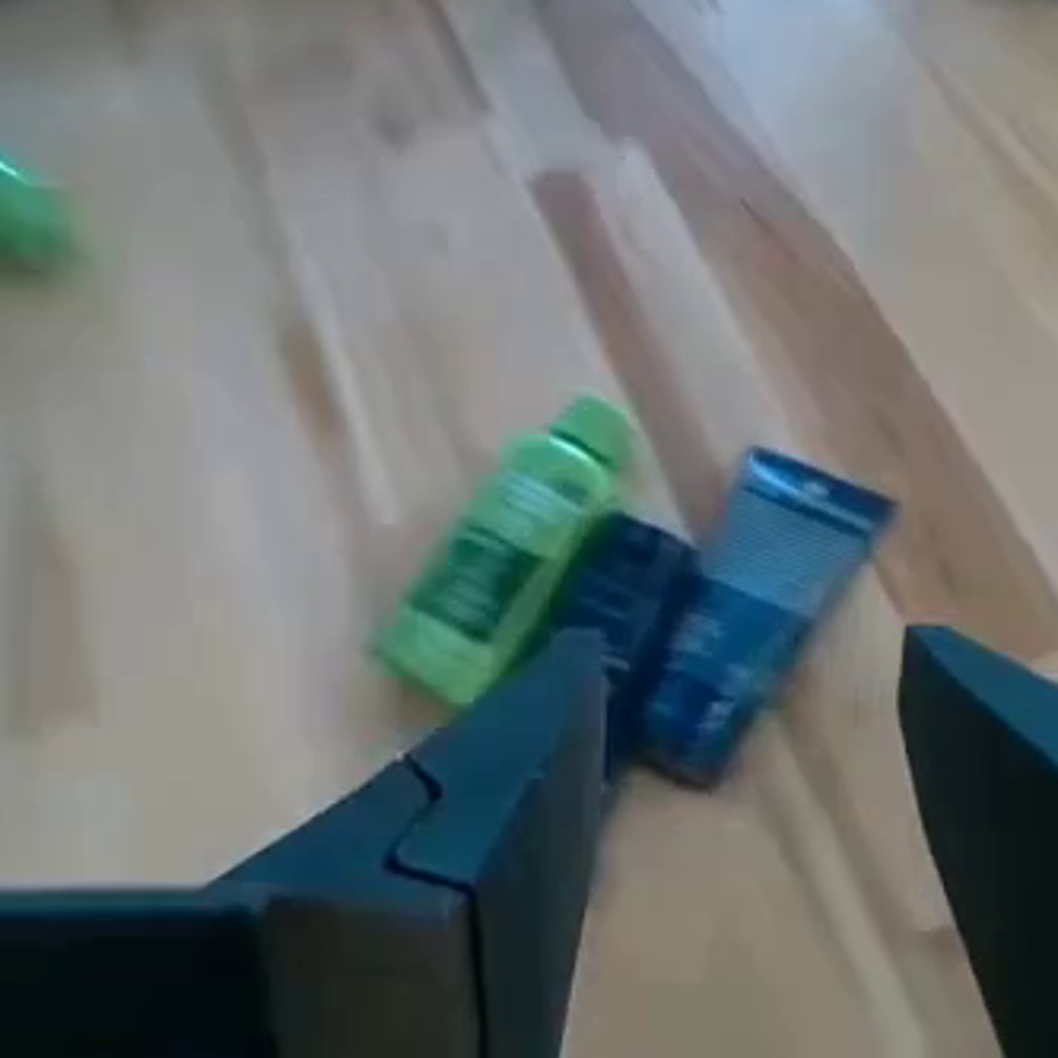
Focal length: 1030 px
(1) the green bottle near (449, 643), width
Use centimetres. Number only.
Solution: 3.4
(2) how long is the green bottle near (449, 643)
Use centimetres. Number only.
Solution: 9.6
(3) please estimate depth for the green bottle near (449, 643)
Use centimetres. Number only.
Solution: 27.5
